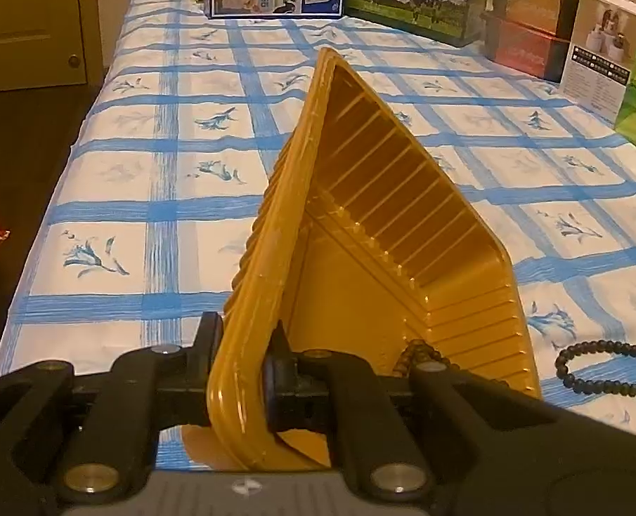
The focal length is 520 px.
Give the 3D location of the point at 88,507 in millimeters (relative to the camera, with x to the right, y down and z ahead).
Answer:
(-27, 32, 55)

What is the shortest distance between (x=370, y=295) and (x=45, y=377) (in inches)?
10.13

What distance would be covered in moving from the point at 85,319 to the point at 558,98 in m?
0.758

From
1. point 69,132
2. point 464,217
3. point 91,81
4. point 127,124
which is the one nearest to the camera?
point 464,217

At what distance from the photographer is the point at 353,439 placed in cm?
7.6

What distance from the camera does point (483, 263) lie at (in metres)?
0.376

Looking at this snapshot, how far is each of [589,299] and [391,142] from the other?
224mm

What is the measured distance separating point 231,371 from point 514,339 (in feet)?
0.828

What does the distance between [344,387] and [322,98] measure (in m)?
0.179

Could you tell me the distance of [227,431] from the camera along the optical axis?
10.1cm

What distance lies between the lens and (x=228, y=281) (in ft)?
1.220

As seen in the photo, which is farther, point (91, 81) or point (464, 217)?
point (91, 81)

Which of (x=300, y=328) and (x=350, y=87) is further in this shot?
(x=350, y=87)

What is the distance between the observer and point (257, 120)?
22.84 inches

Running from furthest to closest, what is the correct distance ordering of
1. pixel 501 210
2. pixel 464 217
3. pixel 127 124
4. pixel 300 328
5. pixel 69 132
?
pixel 69 132, pixel 127 124, pixel 501 210, pixel 464 217, pixel 300 328

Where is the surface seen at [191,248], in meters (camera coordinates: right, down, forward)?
(-0.097, -0.007, 0.394)

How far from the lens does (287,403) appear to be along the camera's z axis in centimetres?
10.6

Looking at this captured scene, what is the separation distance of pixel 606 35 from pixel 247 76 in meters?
0.565

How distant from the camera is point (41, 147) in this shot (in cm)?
142.0

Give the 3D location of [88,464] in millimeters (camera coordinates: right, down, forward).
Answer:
(-30, 29, 62)

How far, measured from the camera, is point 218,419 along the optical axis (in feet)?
0.332

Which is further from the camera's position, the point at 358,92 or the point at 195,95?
the point at 195,95

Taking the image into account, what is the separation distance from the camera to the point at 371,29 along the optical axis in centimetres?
95.8
